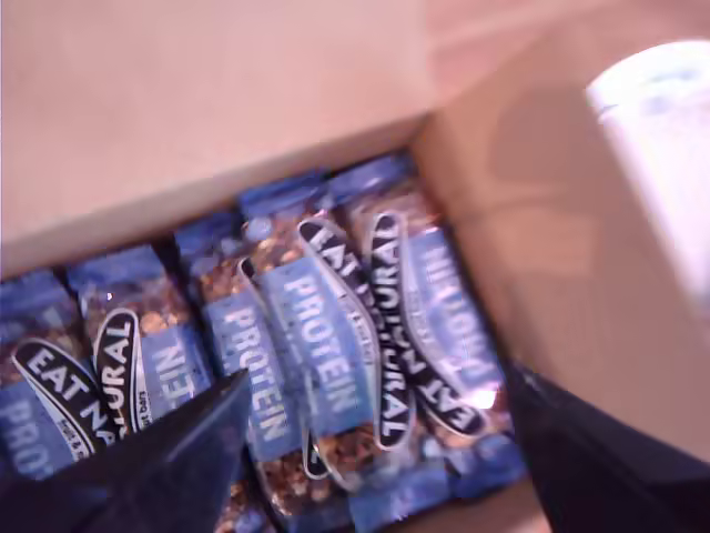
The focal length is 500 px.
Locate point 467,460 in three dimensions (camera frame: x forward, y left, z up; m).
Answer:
(0.192, -0.040, -0.071)

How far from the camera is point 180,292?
20.7 cm

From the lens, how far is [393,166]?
20.7 centimetres

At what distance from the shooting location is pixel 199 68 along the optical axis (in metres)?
0.15

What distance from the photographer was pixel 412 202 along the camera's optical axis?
200 mm

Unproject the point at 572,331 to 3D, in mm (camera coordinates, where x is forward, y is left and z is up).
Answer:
(165, -69, -19)

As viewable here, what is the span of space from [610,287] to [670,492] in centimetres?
9.2

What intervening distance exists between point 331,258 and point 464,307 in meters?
0.06

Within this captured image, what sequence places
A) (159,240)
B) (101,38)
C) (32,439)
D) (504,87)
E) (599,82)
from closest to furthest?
1. (101,38)
2. (504,87)
3. (32,439)
4. (159,240)
5. (599,82)

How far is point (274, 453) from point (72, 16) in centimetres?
15.9

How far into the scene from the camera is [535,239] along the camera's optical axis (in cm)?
16.7

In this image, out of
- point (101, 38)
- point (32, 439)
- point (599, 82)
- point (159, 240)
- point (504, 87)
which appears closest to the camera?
point (101, 38)

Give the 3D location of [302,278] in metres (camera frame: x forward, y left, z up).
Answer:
(0.189, 0.023, -0.002)

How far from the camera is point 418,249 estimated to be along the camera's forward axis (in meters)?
0.20

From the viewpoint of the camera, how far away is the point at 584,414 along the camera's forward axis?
0.10 meters

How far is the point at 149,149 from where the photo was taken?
15.0 cm

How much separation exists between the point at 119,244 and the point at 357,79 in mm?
112

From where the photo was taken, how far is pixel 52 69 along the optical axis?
0.14m

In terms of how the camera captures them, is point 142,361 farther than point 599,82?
No

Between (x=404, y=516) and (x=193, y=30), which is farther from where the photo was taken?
(x=404, y=516)

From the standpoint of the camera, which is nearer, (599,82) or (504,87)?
(504,87)

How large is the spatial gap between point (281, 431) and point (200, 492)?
0.329ft

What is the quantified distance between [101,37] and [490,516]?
198 millimetres
